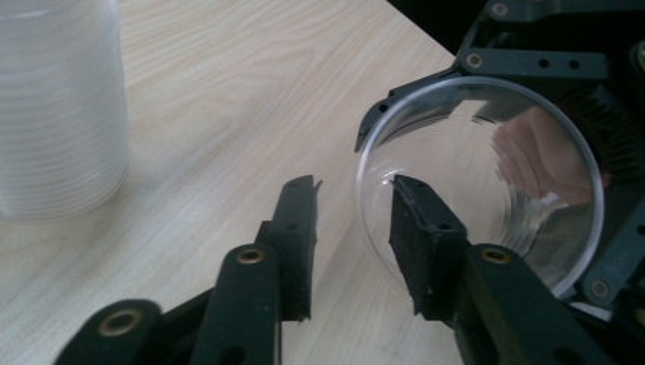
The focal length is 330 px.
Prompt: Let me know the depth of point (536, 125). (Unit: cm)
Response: Depth: 13.1 cm.

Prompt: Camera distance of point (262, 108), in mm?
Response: Approximately 244 mm.

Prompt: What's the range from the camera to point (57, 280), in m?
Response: It's roughly 0.144 m from the lens.

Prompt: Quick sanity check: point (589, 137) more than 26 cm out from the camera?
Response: nope

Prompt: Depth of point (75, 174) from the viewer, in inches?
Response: 5.4 in from the camera.

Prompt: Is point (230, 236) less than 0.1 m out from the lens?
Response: nope

